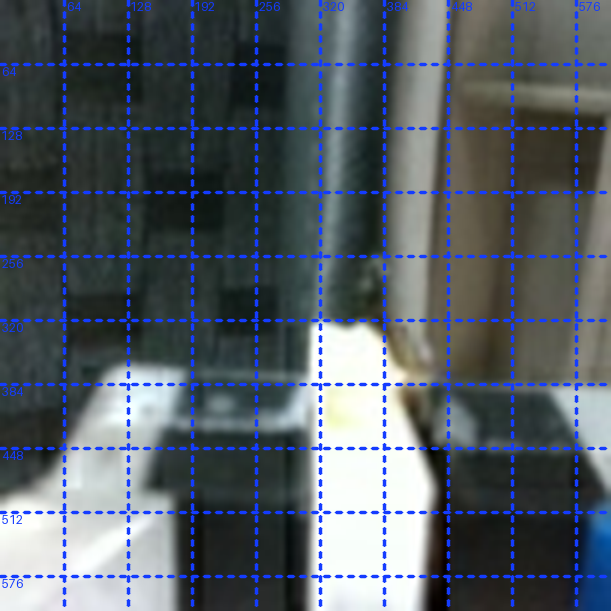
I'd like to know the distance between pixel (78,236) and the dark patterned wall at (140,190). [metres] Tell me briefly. Roughly 0.035m.
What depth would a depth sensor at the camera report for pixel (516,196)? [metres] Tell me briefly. 0.352m, roughly.
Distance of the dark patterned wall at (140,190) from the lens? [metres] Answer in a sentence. The camera is 0.357m from the dark patterned wall at (140,190).
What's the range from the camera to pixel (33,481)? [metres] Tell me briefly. Somewhere near 0.404m.
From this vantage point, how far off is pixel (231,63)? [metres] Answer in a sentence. That's 0.346m.
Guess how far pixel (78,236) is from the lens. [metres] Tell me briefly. Approximately 0.357m.
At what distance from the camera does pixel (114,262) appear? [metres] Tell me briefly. Looks like 0.368m.
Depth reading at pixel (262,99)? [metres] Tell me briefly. Estimated at 0.356m.
